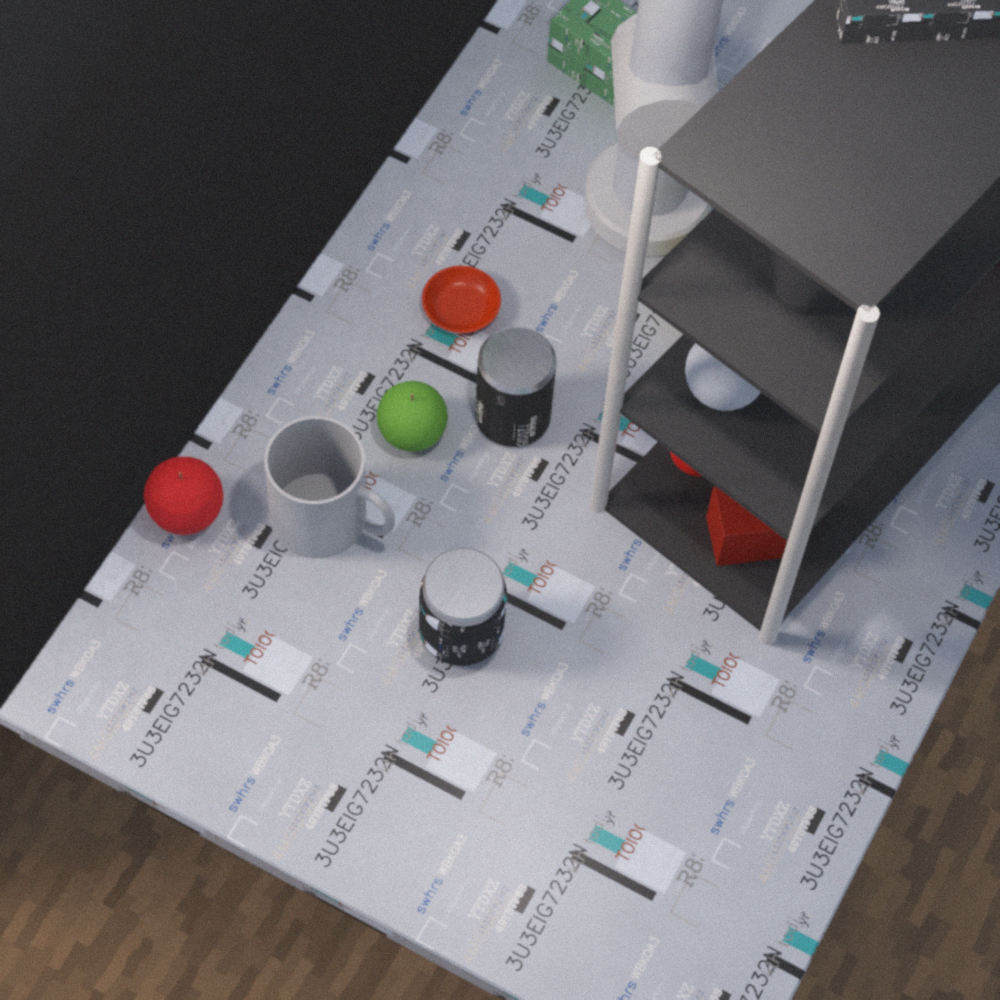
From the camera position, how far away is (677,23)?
88.20 inches

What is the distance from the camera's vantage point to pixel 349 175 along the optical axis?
3.442 meters

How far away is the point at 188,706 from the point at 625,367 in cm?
51.2

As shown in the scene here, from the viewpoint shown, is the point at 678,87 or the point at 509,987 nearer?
the point at 509,987

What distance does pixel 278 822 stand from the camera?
223.4cm

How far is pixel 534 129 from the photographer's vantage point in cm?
259.7

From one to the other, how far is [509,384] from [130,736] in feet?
1.556

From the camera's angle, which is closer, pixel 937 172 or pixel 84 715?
pixel 937 172

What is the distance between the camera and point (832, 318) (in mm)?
2050

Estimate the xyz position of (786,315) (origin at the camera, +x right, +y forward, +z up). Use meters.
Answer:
(0.235, 2.050, 0.151)

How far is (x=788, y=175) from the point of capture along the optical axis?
6.190 feet

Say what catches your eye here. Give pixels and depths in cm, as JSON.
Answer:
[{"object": "jar", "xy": [462, 607], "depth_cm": 222.9}, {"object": "can", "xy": [515, 386], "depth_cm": 232.5}]

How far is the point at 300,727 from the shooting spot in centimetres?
227.7

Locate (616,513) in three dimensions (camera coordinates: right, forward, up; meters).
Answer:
(0.111, 2.382, -0.013)

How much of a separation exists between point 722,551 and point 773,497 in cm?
16.0

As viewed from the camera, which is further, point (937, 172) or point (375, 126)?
point (375, 126)

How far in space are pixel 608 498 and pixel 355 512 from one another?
0.249 meters

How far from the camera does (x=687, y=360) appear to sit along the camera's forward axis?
2.196 metres
